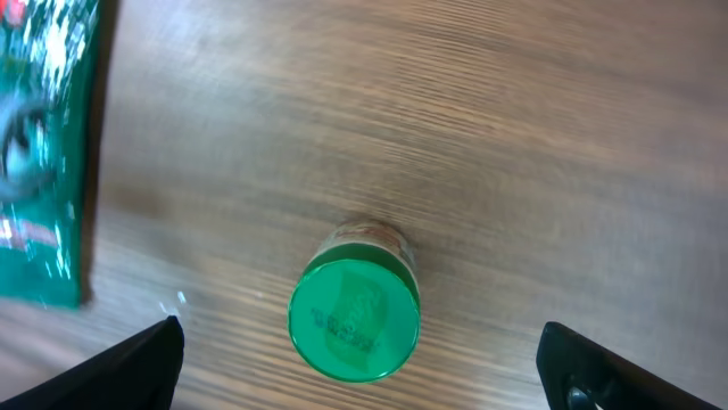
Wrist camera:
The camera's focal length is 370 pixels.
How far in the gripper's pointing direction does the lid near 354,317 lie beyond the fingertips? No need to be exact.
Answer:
Around 6cm
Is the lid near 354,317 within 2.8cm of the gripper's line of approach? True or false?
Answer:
False
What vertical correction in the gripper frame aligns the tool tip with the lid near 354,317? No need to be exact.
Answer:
Down: 4cm
